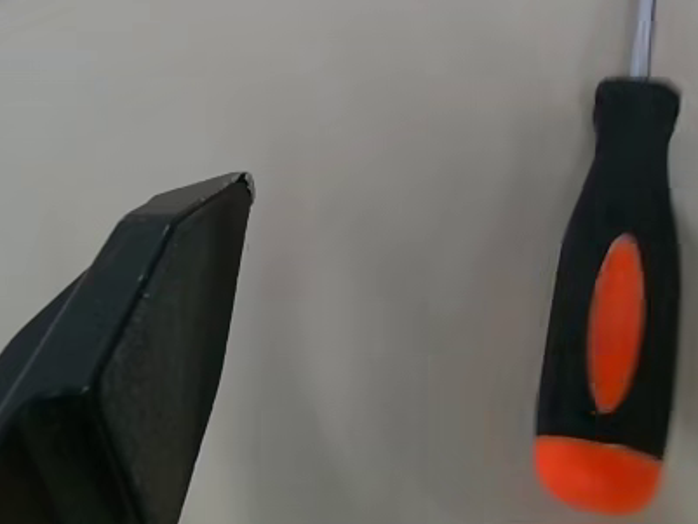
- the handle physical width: 2.2cm.
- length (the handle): 8.3cm.
